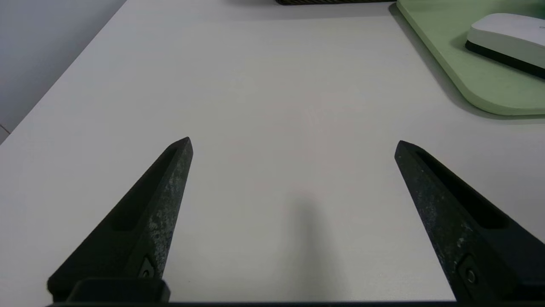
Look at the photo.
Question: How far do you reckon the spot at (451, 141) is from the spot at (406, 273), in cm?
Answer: roughly 12.3 centimetres

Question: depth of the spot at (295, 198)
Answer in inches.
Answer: Depth: 7.7 inches.

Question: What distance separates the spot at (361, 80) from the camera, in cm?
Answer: I'd say 28.4 centimetres.

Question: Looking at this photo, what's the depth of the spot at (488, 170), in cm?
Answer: It's roughly 20.2 centimetres from the lens.

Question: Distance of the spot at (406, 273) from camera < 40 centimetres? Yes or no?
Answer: Yes.

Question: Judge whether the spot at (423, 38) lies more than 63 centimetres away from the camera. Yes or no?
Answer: No.

